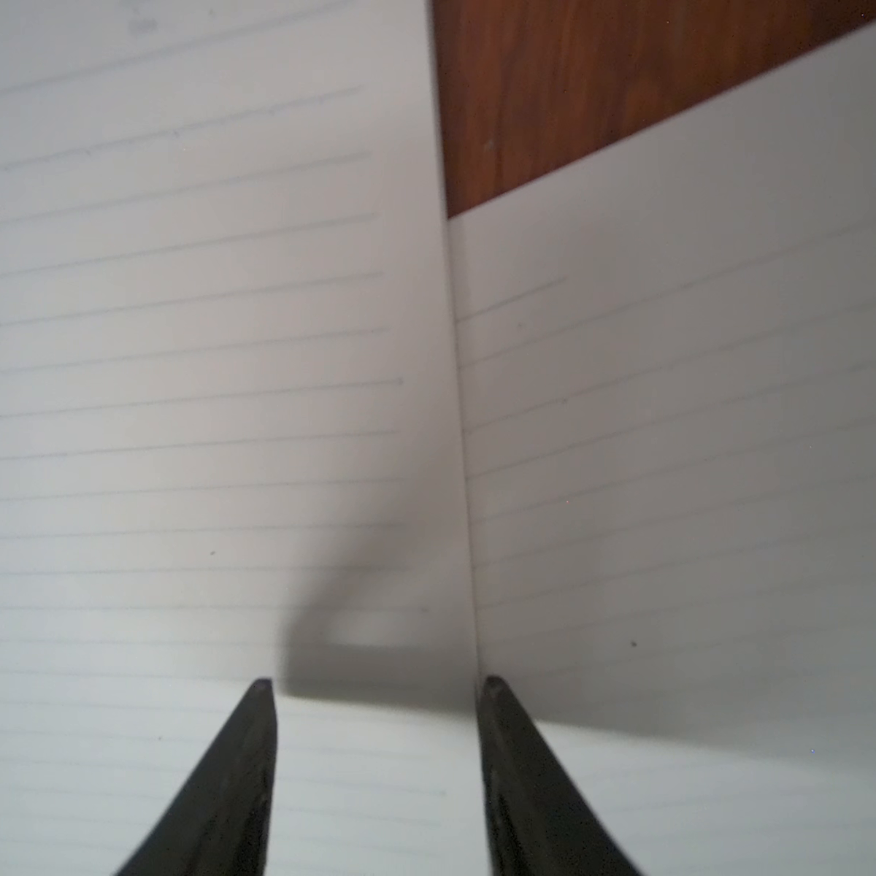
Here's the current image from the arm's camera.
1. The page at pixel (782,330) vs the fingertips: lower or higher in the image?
Higher.
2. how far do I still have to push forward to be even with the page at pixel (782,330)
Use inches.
0.4 inches.
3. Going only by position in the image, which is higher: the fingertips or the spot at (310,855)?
The fingertips.
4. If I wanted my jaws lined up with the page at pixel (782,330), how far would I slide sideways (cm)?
5.8 centimetres to the right.
